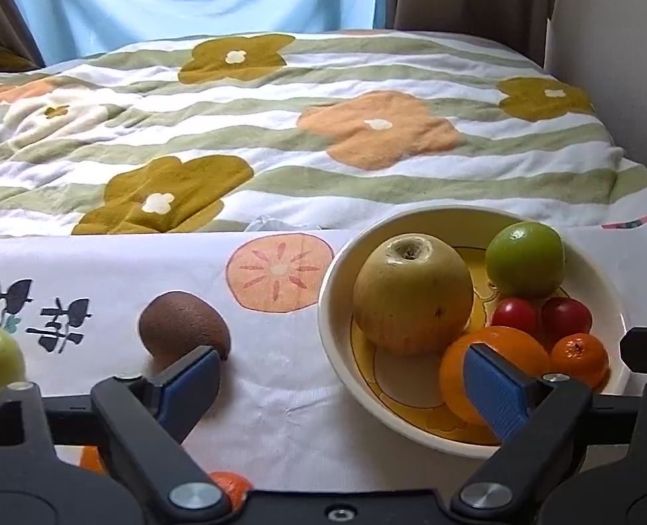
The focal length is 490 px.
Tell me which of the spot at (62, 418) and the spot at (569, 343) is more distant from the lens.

The spot at (569, 343).

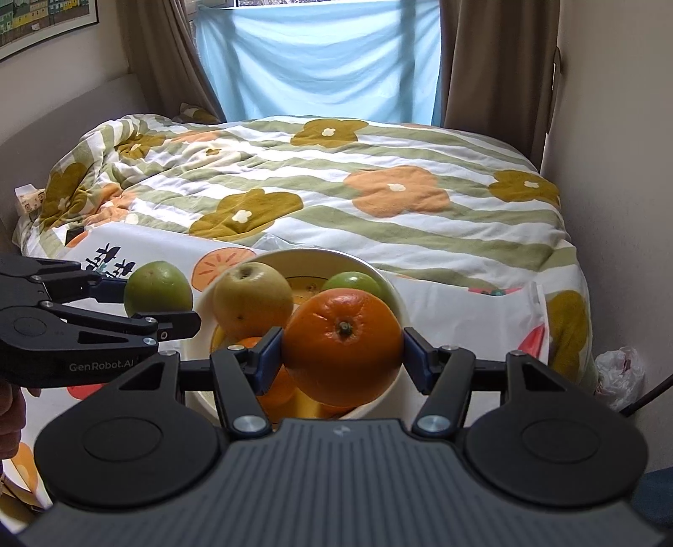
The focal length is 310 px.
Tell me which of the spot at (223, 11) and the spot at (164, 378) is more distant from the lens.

The spot at (223, 11).

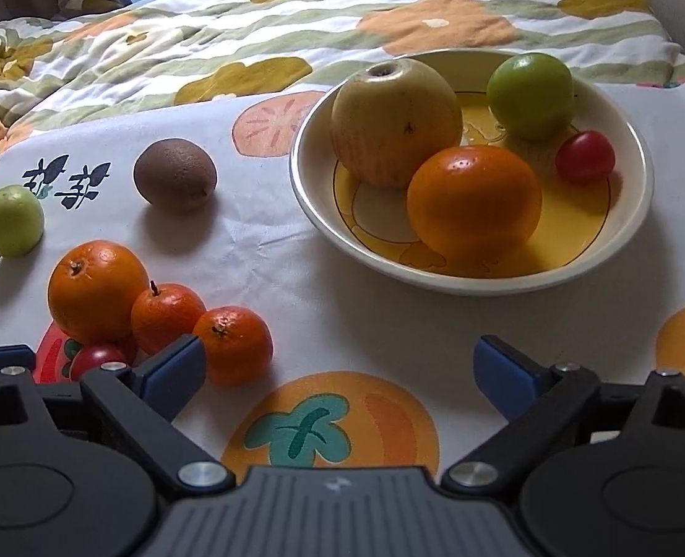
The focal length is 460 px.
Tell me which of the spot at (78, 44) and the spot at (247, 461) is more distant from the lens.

The spot at (78, 44).

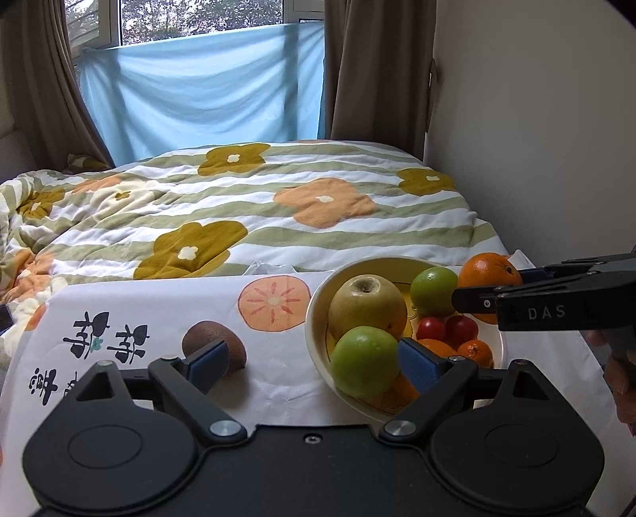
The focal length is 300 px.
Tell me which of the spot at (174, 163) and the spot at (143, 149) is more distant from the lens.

The spot at (143, 149).

